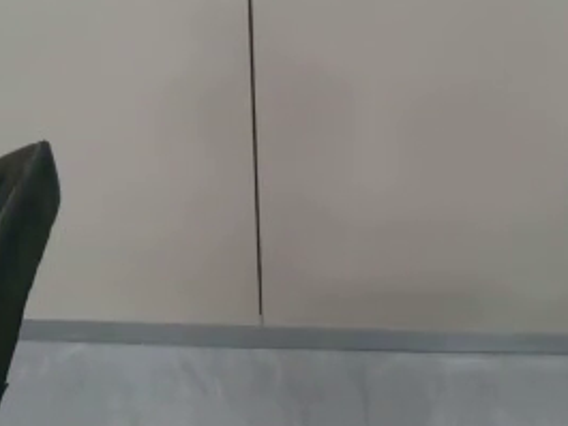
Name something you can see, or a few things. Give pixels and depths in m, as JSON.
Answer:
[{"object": "double cupboard doors", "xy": [253, 56], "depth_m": 0.529}]

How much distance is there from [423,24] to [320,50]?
7.7 cm

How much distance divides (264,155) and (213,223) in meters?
0.099

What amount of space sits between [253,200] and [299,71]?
14.1cm

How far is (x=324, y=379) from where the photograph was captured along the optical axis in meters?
0.834

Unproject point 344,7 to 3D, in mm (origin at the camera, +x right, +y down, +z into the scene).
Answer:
(43, -148, 501)

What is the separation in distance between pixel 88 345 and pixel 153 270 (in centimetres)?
21.4

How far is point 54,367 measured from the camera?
0.845 m

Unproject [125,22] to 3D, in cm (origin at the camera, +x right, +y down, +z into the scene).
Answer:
(-11.8, -14.1, 51.2)

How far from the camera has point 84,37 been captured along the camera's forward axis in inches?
20.55

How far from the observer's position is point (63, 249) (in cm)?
69.8

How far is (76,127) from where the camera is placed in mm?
583

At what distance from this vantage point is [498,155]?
0.593m

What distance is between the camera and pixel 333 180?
616 millimetres

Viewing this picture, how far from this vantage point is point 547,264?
2.253 ft

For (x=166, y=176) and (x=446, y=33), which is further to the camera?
(x=166, y=176)
